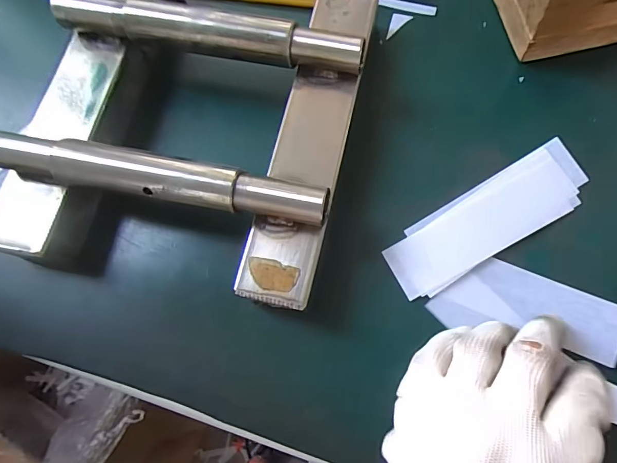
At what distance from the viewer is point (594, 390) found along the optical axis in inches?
5.80

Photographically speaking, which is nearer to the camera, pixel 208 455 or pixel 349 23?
pixel 349 23

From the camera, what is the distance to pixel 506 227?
0.701 feet

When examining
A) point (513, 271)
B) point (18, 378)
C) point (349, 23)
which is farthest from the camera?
point (18, 378)

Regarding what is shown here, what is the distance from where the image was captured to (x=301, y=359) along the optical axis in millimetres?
223

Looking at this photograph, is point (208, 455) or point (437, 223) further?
point (208, 455)

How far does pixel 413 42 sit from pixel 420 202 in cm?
11.0

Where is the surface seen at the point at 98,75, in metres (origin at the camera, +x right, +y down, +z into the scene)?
(-0.125, -0.094, 0.262)

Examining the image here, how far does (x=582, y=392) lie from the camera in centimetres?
14.6

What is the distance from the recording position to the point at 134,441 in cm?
56.9

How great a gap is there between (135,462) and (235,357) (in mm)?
510

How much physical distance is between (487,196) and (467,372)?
0.108m

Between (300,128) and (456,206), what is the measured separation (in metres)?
0.100

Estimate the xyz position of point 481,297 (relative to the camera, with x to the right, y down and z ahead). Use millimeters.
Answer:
(97, 37, 208)

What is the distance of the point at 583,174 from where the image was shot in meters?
0.216

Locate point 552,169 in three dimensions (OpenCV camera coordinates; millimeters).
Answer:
(146, -37, 219)

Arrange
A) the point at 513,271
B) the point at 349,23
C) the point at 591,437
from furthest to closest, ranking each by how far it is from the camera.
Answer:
the point at 349,23 > the point at 513,271 > the point at 591,437

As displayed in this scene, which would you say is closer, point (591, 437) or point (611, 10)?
point (591, 437)

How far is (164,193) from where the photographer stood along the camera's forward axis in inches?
8.13

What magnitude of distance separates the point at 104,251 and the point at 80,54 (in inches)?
4.70

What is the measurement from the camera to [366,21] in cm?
23.9

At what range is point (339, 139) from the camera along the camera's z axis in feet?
0.718

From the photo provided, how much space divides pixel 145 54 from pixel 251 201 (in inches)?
5.51
